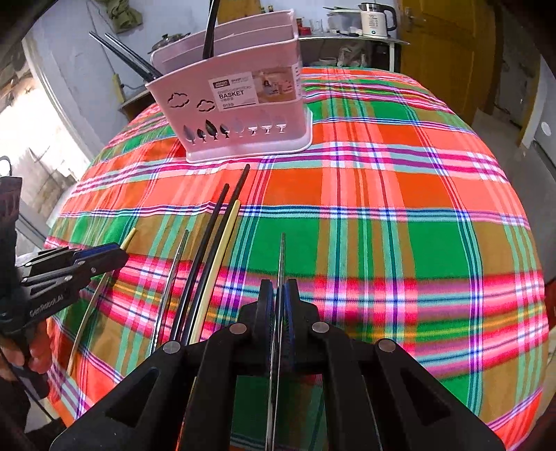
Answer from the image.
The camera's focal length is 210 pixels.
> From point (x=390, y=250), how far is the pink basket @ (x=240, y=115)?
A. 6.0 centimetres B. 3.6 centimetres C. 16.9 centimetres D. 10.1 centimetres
C
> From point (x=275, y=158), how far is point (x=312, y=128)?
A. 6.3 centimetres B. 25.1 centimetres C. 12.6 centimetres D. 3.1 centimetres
A
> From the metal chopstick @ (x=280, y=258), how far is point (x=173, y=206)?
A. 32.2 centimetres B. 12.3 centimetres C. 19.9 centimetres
B
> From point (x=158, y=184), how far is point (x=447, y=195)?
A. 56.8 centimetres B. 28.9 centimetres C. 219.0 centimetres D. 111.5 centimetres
B
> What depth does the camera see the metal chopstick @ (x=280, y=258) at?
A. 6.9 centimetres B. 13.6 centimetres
B
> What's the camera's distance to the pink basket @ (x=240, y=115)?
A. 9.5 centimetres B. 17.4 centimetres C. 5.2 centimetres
B
